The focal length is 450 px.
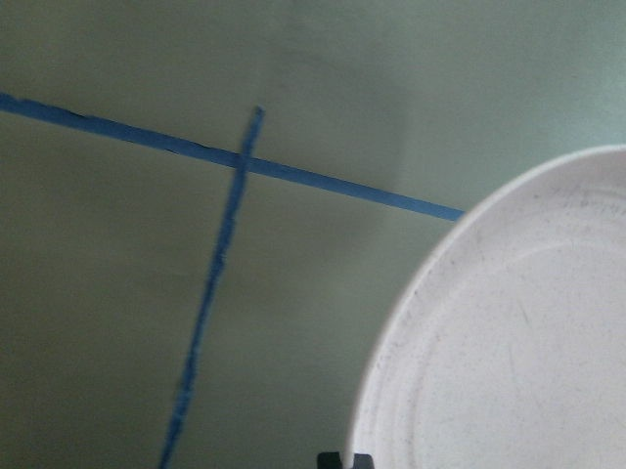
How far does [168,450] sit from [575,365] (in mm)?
251

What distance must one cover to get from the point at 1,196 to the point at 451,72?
1.012 ft

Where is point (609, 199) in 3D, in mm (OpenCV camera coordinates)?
(132, -17, 202)

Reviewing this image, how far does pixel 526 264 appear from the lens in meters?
0.202

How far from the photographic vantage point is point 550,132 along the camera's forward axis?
15.23 inches

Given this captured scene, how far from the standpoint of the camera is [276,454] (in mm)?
334

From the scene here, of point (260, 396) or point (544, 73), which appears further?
point (544, 73)

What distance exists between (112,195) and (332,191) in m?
0.141

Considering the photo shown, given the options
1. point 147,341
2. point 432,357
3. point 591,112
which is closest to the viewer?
point 432,357

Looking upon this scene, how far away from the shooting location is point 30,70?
0.807 ft

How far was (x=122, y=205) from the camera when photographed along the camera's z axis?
0.273 meters

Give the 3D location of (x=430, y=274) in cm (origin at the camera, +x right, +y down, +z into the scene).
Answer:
(4.6, 1.5, 17.9)

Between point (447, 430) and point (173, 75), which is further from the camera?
point (173, 75)

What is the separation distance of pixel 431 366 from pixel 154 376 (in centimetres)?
18.9

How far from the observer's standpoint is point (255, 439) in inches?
12.84

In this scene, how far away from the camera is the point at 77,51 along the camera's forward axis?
0.253 m

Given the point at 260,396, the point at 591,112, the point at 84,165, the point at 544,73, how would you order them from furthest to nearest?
1. the point at 591,112
2. the point at 544,73
3. the point at 260,396
4. the point at 84,165

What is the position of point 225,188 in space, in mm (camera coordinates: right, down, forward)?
(-57, -32, 293)

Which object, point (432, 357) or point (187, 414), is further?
point (187, 414)

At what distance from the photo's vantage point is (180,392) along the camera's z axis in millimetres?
301

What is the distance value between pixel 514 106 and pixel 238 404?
0.315 meters

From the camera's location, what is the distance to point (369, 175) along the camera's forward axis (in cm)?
32.9

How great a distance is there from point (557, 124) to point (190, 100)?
0.999 ft
